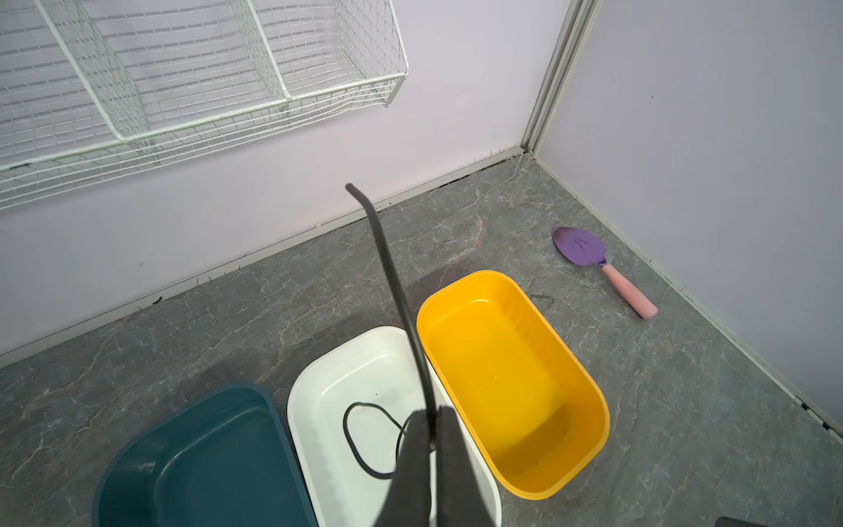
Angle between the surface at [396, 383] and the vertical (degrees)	86
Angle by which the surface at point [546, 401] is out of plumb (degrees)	88
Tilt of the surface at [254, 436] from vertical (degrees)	88
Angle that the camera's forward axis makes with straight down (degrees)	34
